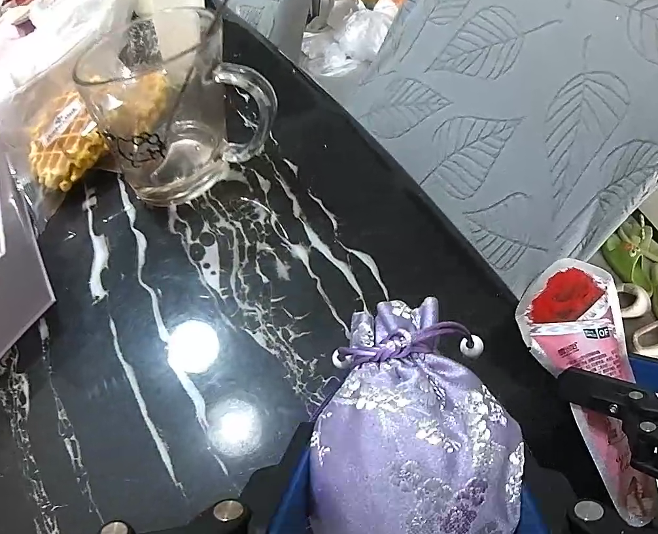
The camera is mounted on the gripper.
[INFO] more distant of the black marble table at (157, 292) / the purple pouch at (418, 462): the black marble table
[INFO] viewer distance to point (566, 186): 36.1 cm
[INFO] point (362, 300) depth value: 22.1 cm
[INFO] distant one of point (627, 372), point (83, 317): point (83, 317)
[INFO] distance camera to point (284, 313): 21.6 cm
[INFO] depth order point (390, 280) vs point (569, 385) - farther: point (390, 280)
